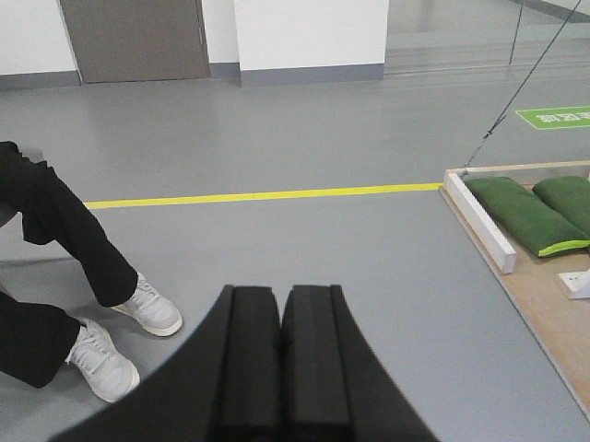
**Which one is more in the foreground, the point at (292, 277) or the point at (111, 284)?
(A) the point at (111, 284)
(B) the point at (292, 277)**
A

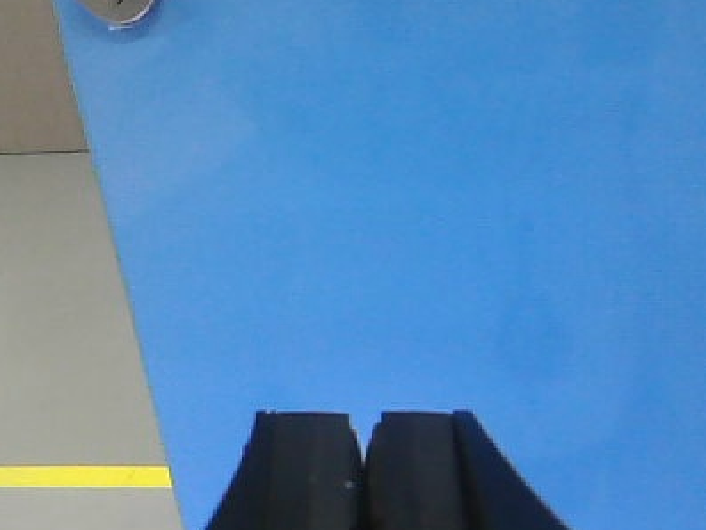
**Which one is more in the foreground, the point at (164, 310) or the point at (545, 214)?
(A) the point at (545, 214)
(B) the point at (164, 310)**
A

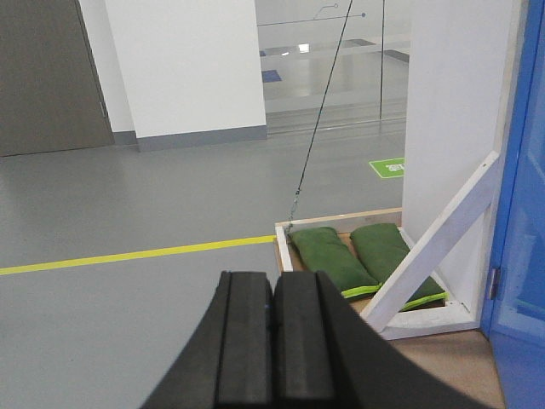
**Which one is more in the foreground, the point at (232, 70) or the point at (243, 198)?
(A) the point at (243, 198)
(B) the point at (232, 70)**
A

